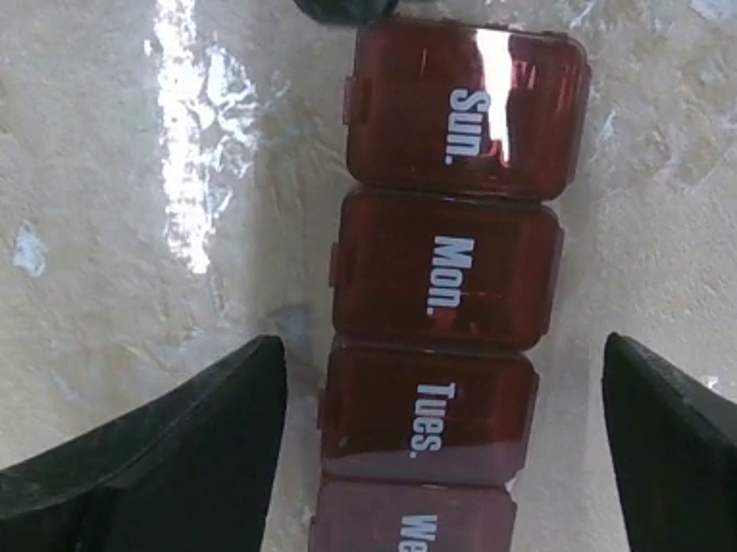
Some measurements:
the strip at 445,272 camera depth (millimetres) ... 134
